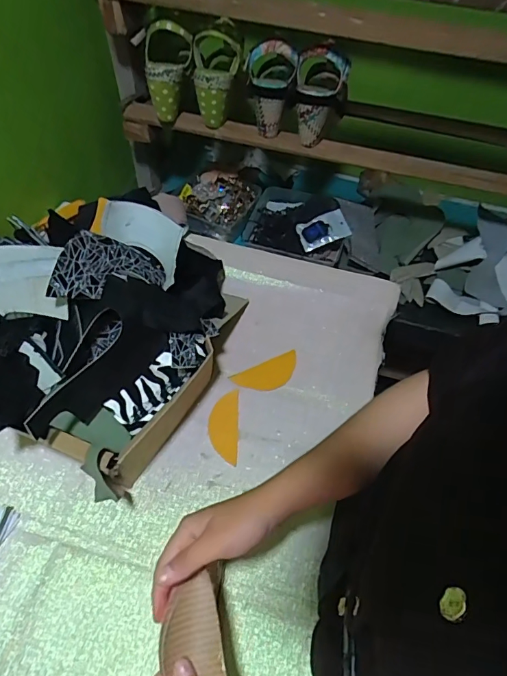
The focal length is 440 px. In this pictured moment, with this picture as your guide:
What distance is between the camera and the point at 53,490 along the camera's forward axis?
1.757 ft

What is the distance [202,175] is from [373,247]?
0.396 m

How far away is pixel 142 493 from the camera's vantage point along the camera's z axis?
540 mm

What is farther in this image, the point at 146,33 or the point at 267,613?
the point at 146,33

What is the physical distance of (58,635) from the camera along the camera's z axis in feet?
1.497

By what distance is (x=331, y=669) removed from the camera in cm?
36.5

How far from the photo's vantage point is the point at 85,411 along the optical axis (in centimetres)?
48.8

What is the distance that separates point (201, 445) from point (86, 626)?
0.739 feet

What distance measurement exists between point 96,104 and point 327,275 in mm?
534

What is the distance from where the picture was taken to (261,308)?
70.0 centimetres

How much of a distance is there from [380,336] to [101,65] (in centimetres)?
66.3

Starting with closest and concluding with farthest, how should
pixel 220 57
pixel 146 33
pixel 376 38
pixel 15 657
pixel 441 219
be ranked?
pixel 15 657
pixel 376 38
pixel 146 33
pixel 220 57
pixel 441 219

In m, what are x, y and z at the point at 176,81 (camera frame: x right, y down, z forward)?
(-0.121, -0.401, 0.693)

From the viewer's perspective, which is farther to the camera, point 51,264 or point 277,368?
point 277,368

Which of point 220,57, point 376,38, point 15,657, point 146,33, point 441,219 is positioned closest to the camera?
point 15,657

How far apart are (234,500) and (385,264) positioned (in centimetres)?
68.5

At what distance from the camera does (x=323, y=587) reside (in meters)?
0.415

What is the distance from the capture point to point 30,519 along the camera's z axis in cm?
51.5

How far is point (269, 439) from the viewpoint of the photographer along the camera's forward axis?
0.591 m

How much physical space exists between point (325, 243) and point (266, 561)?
1.913ft

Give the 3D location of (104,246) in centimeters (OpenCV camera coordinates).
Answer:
(-18.5, -11.3, 54.8)

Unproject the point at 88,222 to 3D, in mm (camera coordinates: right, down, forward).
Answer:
(-249, -175, 669)

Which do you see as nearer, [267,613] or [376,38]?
[267,613]
